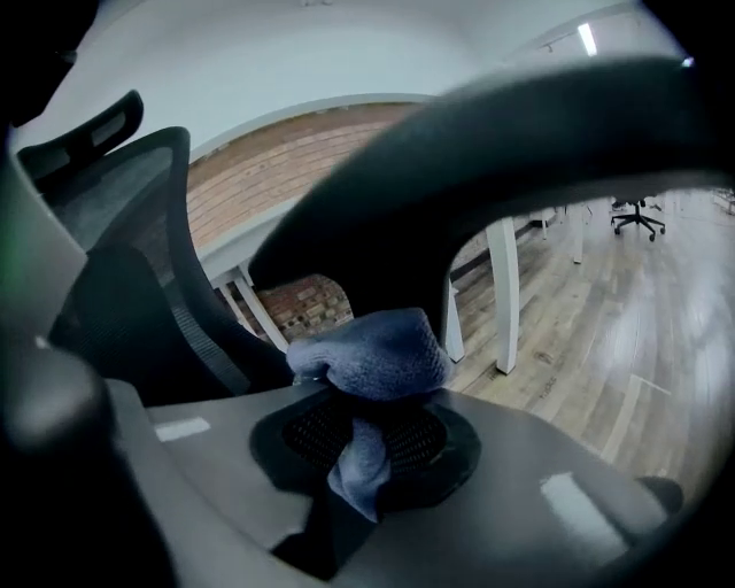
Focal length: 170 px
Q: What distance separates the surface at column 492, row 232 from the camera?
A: Around 0.352 metres.
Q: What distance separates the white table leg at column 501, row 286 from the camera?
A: Around 0.403 metres.
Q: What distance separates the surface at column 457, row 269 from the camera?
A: Around 1.267 metres.
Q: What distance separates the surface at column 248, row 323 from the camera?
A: Around 0.755 metres.
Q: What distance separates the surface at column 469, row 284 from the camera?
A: Around 1.148 metres.
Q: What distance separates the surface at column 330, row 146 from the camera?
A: Around 0.784 metres.
